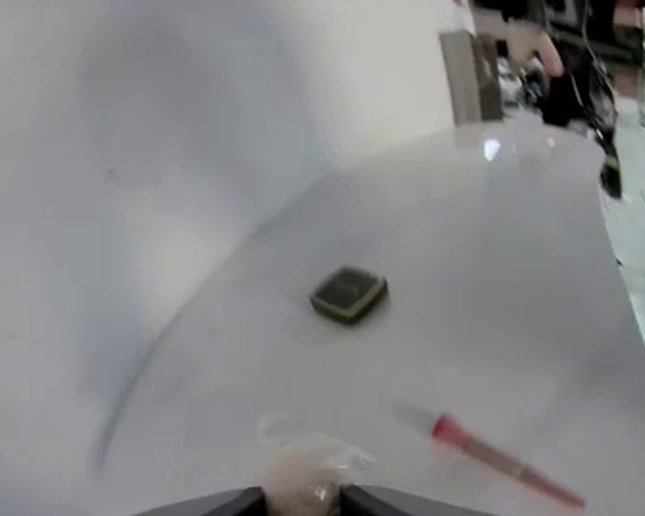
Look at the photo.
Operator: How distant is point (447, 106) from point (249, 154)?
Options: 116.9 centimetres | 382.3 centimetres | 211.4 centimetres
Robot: 116.9 centimetres
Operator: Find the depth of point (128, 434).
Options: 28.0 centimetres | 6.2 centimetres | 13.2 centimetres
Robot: 28.0 centimetres
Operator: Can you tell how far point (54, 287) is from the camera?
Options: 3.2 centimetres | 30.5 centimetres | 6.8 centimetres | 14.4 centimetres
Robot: 30.5 centimetres
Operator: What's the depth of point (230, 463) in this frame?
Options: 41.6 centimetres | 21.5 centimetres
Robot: 21.5 centimetres
